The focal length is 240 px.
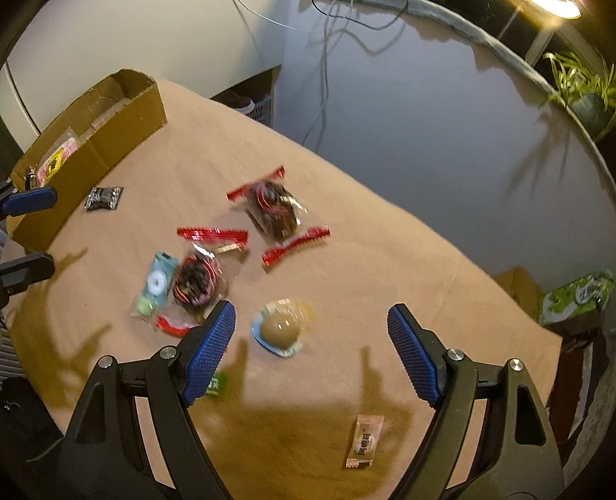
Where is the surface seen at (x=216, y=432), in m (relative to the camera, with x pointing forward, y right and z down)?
(0.128, -0.070, 0.143)

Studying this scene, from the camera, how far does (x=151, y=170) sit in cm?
20.9

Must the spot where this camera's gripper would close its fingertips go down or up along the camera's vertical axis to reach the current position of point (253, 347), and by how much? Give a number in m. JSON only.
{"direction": "down", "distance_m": 0.040}

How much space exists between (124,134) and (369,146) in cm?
60.4

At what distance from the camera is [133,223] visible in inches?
7.20

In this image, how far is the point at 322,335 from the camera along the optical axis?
17.0 cm

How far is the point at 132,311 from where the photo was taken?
153 millimetres

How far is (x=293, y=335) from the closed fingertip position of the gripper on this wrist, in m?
0.042

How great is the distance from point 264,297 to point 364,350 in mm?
88

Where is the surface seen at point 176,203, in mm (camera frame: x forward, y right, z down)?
(197, -124, -38)

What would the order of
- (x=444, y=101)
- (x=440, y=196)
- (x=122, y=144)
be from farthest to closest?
(x=440, y=196), (x=444, y=101), (x=122, y=144)

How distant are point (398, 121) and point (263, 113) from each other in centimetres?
45.2

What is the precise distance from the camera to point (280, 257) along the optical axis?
0.627 ft

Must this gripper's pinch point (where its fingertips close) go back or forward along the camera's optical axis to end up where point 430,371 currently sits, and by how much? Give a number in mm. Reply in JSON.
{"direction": "back", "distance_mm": 65}

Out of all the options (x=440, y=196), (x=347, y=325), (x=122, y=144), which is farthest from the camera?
(x=440, y=196)

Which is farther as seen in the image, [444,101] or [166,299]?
[444,101]

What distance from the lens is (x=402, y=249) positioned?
0.209 metres

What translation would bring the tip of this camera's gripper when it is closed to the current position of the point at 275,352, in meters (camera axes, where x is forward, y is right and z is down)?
(0.028, -0.025, 0.042)

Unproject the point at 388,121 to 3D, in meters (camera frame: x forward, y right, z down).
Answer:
(0.528, 0.205, -0.314)

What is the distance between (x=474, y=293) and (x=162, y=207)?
1.065 ft

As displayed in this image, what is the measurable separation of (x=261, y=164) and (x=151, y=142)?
15.2 centimetres

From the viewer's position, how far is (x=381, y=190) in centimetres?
72.5

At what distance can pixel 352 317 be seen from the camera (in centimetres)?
17.9

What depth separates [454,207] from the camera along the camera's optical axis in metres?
0.583

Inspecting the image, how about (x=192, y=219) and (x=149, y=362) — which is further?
(x=192, y=219)

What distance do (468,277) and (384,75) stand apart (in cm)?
48.8
